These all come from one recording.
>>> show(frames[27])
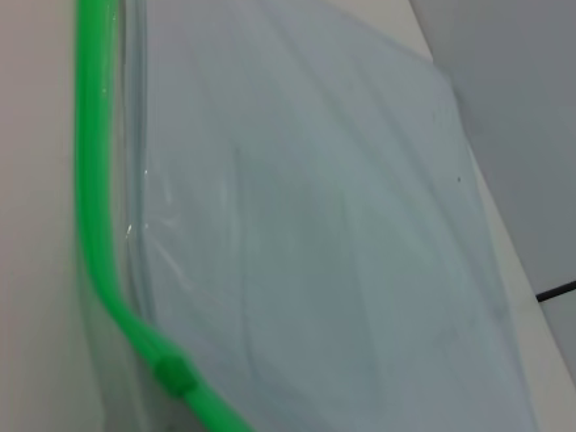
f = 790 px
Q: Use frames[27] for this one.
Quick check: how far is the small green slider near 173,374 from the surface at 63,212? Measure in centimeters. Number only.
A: 6.0
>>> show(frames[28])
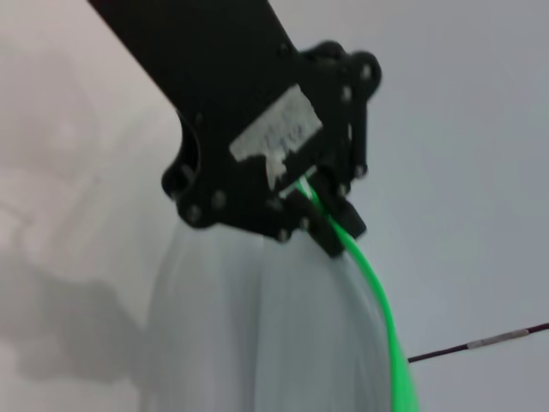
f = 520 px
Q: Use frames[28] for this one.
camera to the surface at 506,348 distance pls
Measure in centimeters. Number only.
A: 36.8
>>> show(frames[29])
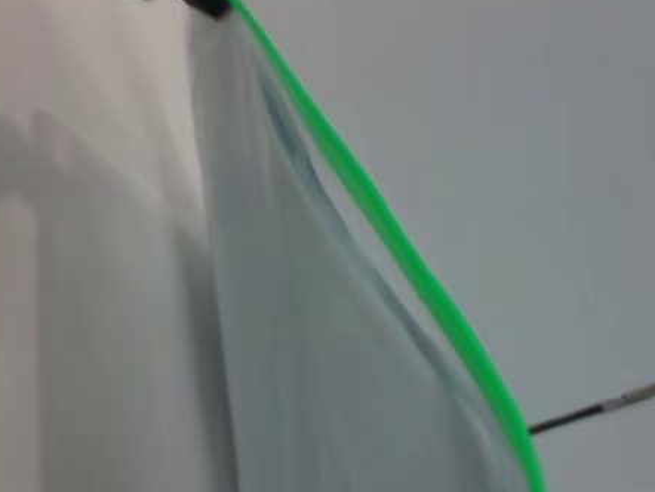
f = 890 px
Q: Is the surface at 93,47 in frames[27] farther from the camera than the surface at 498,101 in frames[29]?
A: No.
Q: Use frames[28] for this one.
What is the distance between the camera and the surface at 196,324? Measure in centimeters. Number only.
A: 35.3
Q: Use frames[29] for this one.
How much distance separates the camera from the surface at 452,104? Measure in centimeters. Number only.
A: 48.2
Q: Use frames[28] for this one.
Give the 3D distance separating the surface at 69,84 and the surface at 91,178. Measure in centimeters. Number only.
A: 6.8
